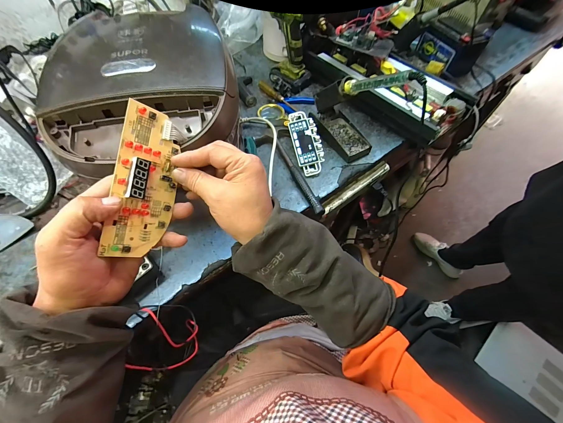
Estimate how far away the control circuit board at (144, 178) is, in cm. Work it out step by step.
Edge pixels: (158, 110), (128, 257)
True span ≈ 15.5 cm
Span in the image = √((158 − 128)² + (257 − 110)²) = 150 px
Focal length ≈ 250 px
Depth = focal length × true span ÷ span in the image = 250 × 15.5 ÷ 150 = 25.8 cm
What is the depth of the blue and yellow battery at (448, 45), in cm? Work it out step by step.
Edge pixels: (424, 29), (477, 59)
True span ≈ 17.6 cm
Span in the image = √((477 − 424)² + (59 − 29)²) = 61 px
Depth = focal length × true span ÷ span in the image = 250 × 17.6 ÷ 61 = 72.1 cm
